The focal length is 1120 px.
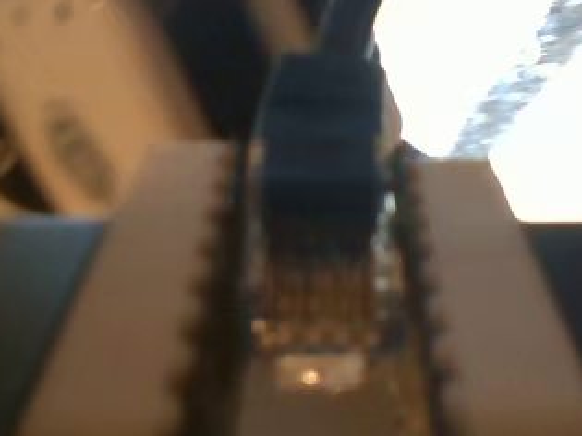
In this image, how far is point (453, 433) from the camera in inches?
3.05

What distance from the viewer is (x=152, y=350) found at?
0.09m

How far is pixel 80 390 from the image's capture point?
0.266 ft

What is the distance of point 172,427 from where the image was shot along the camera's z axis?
77 mm

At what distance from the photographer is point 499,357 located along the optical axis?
84 mm
